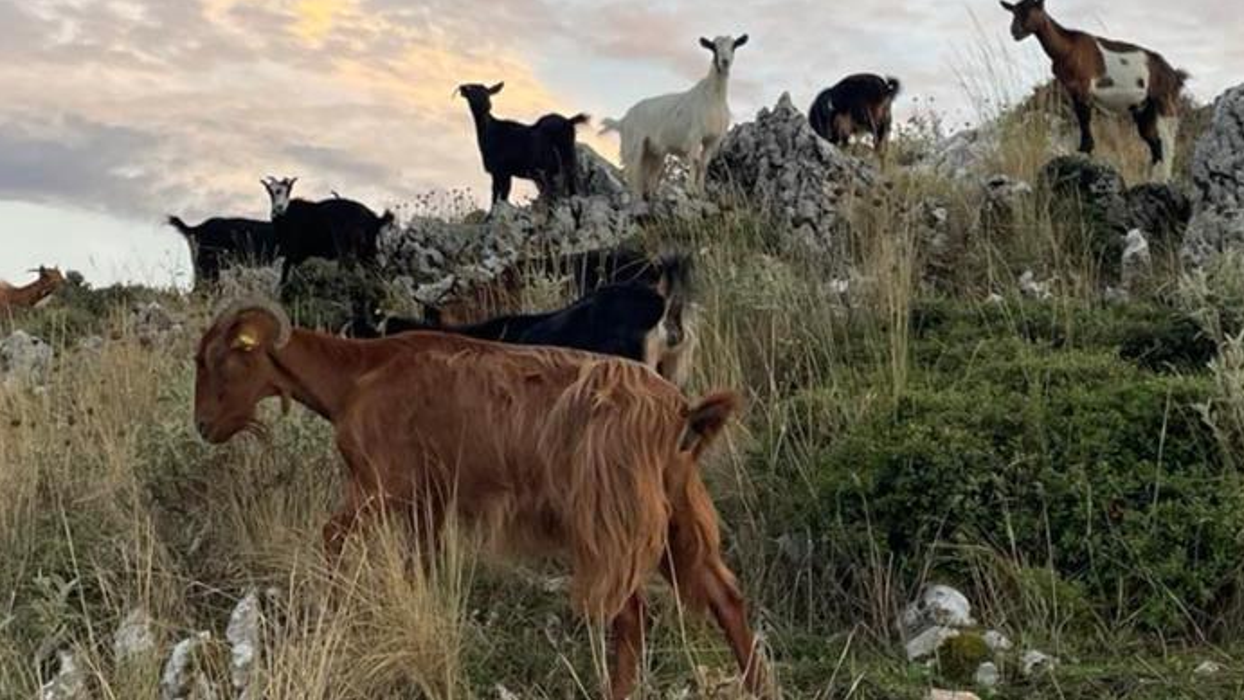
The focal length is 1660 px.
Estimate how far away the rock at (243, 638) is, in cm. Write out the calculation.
Edge pixels: (248, 591), (248, 699)
Physical span ≈ 37.4 cm
Span in the image = 699 − 591 = 108 px
Depth = focal length × physical span ÷ span in the image = 1660 × 37.4 ÷ 108 = 574.9 cm
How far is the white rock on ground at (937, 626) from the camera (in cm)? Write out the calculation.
Edge pixels: (903, 647), (970, 602)
Physical span ≈ 29.9 cm
Span in the image = √((970 − 903)² + (647 − 602)²) = 81 px
Depth = focal length × physical span ÷ span in the image = 1660 × 29.9 ÷ 81 = 612.8 cm
